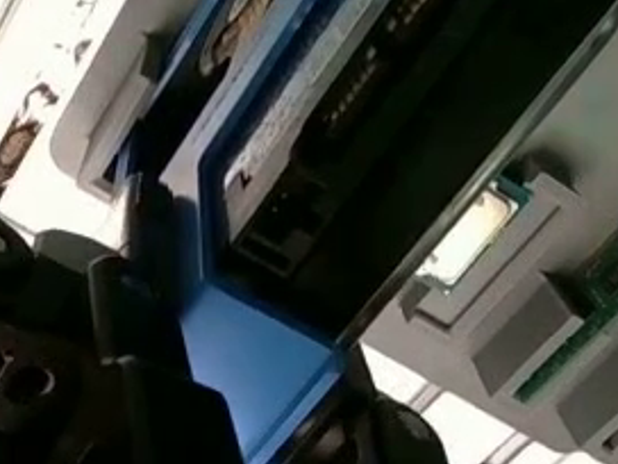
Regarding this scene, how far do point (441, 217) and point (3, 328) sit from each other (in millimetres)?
54

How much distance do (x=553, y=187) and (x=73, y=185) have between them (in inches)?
5.37

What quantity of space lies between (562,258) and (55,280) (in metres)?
0.207

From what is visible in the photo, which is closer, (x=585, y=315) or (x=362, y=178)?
(x=362, y=178)

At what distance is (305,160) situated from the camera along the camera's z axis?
0.377 feet

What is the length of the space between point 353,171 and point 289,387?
0.030 m

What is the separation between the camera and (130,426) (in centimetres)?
8.4

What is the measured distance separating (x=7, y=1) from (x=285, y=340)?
0.553ft

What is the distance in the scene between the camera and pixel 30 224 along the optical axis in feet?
0.888

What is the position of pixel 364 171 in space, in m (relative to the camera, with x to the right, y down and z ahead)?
(0.006, -0.007, 0.114)

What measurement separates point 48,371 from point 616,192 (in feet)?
0.703

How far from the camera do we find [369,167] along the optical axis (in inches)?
4.49

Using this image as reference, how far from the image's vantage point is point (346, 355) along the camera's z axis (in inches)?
4.86

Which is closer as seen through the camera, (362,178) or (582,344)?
(362,178)

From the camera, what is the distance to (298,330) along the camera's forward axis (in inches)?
4.64

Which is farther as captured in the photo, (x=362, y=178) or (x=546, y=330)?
(x=546, y=330)

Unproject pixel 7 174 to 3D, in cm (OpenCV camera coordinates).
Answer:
(-9.2, -1.8, 26.7)

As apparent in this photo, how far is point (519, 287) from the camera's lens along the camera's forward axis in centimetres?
28.7

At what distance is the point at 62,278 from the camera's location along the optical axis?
113 millimetres

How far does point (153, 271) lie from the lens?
0.128 meters

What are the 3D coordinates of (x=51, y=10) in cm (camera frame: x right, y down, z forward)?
(-7.1, -6.1, 24.7)
